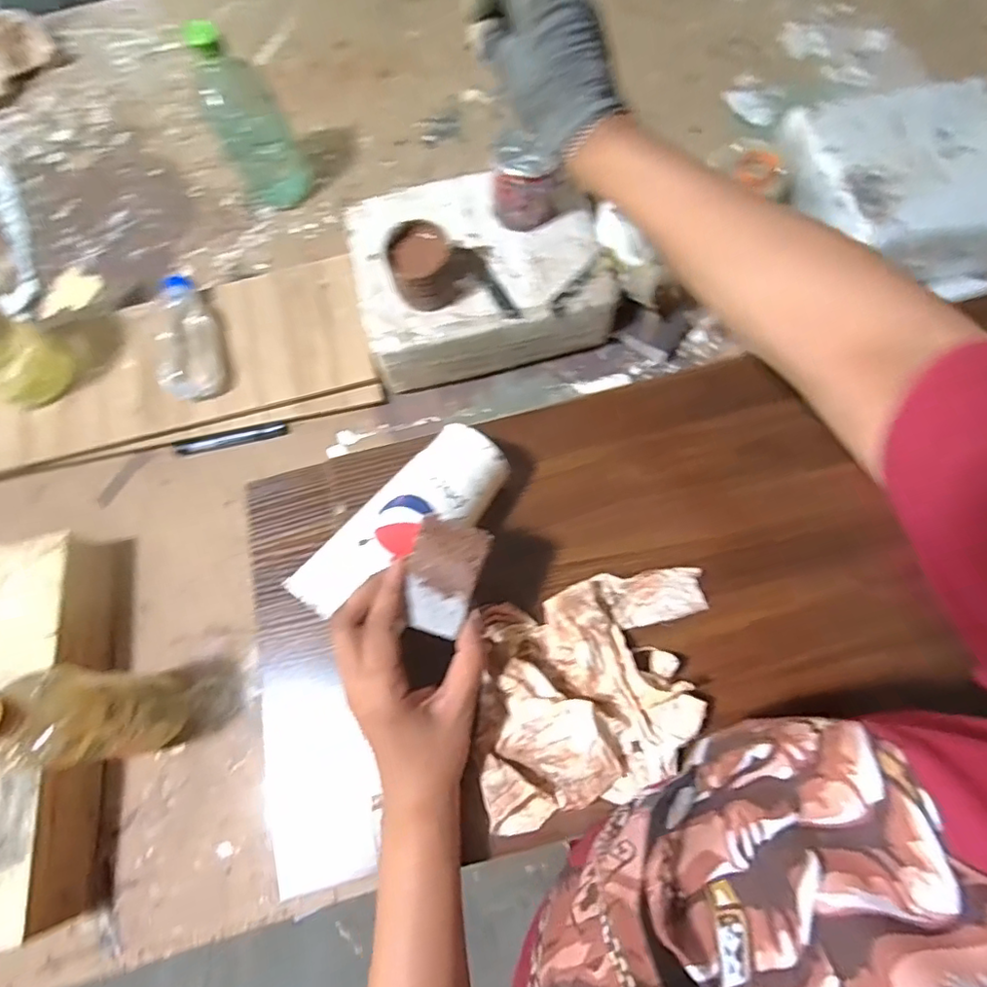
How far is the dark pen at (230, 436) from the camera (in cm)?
64.2
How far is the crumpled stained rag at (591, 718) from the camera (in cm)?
38.2
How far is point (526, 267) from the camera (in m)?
0.587
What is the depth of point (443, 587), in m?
0.346
